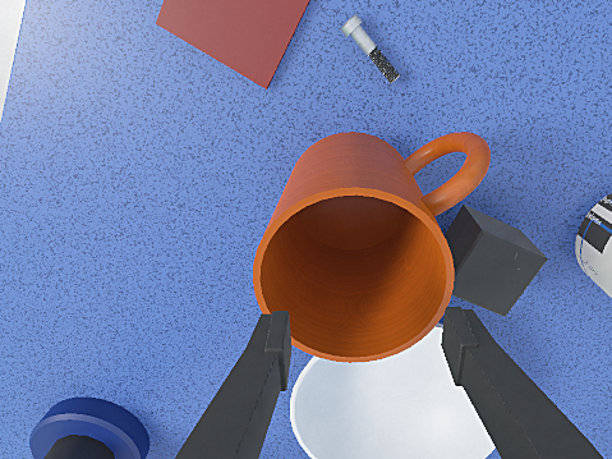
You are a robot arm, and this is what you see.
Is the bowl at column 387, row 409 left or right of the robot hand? right
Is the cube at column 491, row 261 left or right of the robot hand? right
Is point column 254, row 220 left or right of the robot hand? left
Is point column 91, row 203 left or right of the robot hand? left
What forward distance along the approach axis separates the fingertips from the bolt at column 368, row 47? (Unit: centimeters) 12.9
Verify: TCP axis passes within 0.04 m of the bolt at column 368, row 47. no
